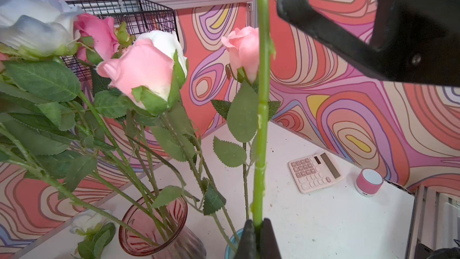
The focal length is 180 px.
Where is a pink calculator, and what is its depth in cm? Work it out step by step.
Pixel: (315, 173)
Edges: (293, 179), (336, 165)
Span in pixels = sqrt((336 - 293)^2 + (179 - 165)^2) = 45 px
Actual span ≈ 14.7 cm
Distance = focal length * actual span / span in pixels = 180 * 14.7 / 45 = 58.8 cm
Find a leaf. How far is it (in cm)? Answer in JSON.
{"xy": [46, 78], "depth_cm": 19.2}
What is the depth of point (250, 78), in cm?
20.9
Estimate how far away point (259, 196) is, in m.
0.087
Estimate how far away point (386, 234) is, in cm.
47.0
